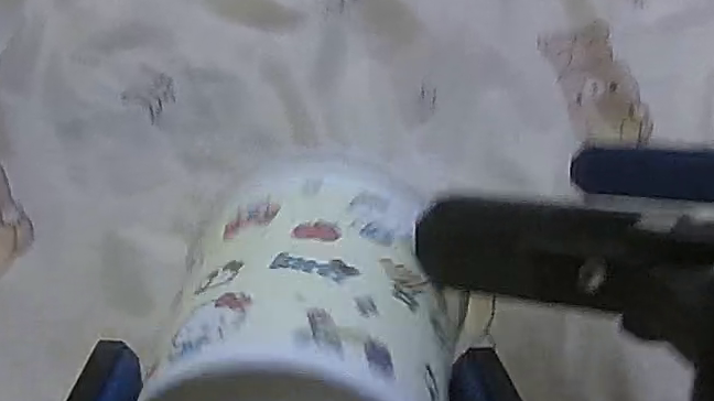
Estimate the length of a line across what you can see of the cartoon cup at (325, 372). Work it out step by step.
Physical size ≈ 4.6 cm
Edges: (159, 354), (447, 386)
Apparent size = √((447 - 159)² + (386 - 354)²) = 290 px
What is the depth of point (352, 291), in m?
0.106
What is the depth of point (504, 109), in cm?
27.8
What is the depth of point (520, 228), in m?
0.112
